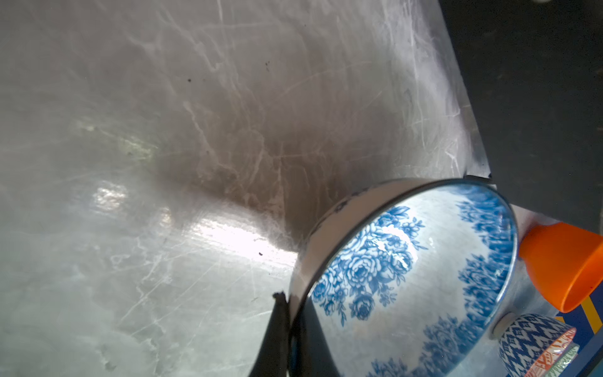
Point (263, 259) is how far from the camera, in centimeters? around 13.9 cm
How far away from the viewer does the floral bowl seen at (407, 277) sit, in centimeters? around 13.8 cm
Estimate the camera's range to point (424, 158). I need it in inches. around 6.3 in
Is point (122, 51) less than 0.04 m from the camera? no
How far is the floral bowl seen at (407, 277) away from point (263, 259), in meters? around 0.096 m
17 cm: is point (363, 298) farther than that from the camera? no
